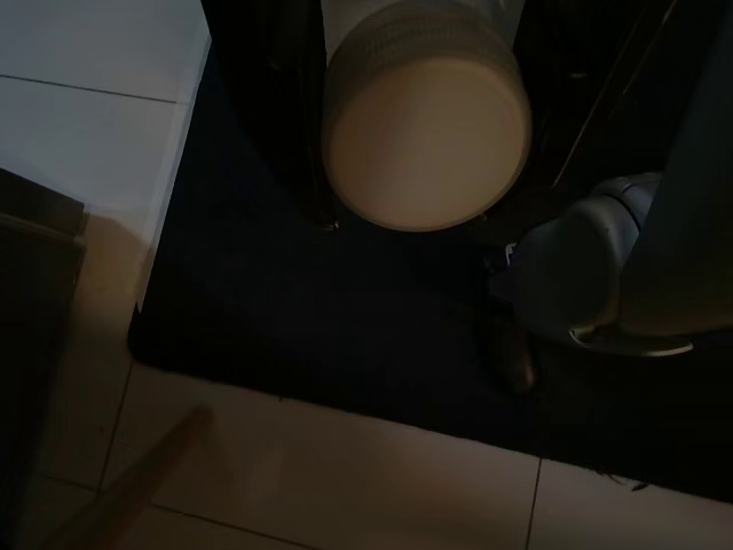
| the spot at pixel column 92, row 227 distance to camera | 0.691 m |
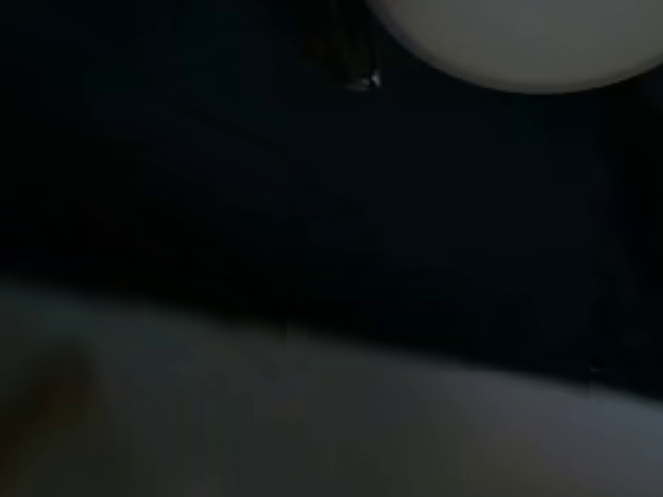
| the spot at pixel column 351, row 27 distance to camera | 0.088 m |
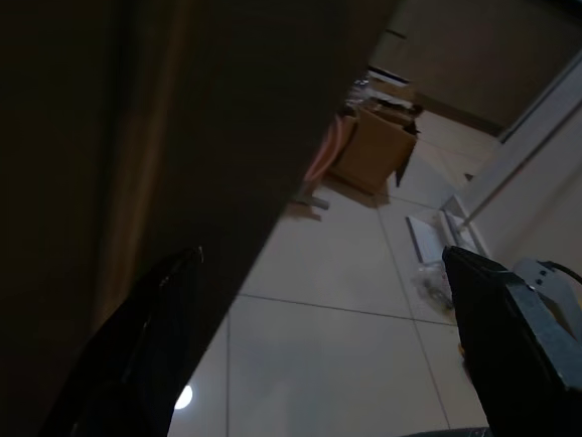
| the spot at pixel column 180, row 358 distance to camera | 0.089 m |
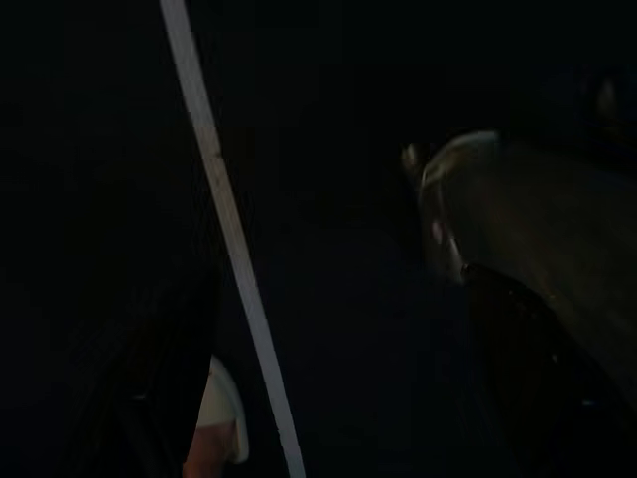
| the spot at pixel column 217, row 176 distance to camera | 0.587 m |
